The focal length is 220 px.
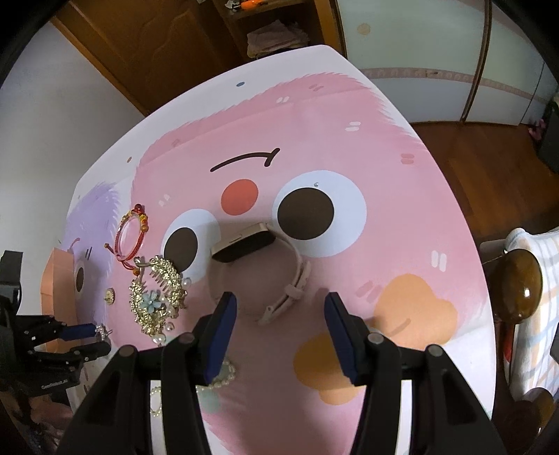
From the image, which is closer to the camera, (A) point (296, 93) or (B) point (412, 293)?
(B) point (412, 293)

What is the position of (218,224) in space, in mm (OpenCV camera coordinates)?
(-50, -14, 171)

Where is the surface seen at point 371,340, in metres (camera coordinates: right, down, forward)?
(0.036, 0.039, 0.073)

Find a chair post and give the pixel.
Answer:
[520,284]

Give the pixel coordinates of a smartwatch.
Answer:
(244, 242)

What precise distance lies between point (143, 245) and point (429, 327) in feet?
0.857

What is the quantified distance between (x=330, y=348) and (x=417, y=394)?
0.238 ft

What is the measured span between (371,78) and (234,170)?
86.6 centimetres

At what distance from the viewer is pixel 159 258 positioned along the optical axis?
0.175 m

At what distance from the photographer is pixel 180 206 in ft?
0.630

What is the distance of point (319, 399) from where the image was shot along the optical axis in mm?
109

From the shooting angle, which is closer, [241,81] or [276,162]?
[276,162]

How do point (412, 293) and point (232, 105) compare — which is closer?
point (412, 293)

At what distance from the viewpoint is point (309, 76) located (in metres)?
0.210

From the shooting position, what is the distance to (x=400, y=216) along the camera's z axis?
0.432 ft

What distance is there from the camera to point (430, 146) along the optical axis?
0.840 m

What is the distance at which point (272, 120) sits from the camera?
0.642 ft

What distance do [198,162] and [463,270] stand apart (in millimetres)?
256

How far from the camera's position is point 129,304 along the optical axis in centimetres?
17.5
